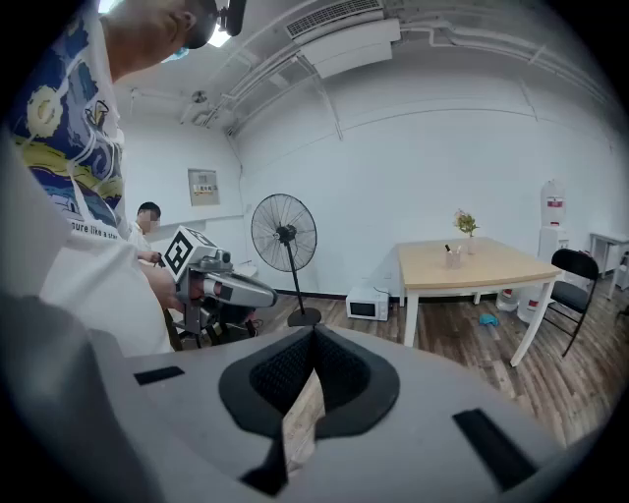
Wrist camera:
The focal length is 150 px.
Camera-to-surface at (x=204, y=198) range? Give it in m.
1.86
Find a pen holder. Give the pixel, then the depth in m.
(x=451, y=256), 0.61 m
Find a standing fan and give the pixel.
(x=284, y=236)
